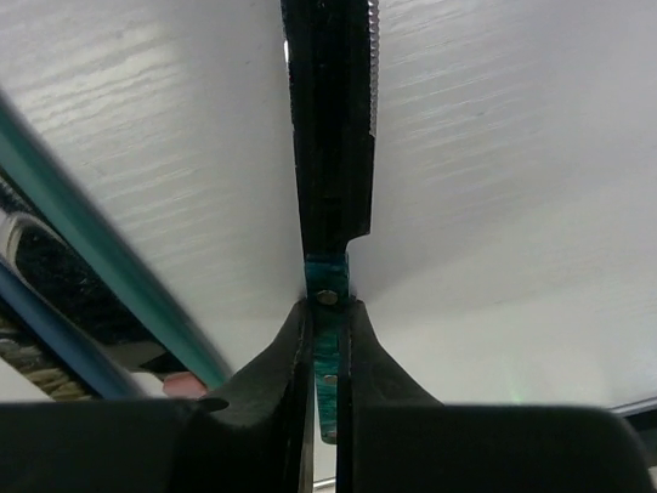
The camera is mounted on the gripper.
Prompt: Compare the depth of the worktop at (542, 197) and the teal-handled serrated knife at (330, 136). Which is farther?
Response: the worktop

Prompt: Straight-line distance, the worktop at (542, 197) to the teal-handled serrated knife at (330, 136)?
Response: 0.067 m

Prompt: Report the depth value at the surface at (32, 24).
Response: 0.086 m

Prompt: What's the camera's distance to the surface at (43, 166)?
Response: 0.105 m

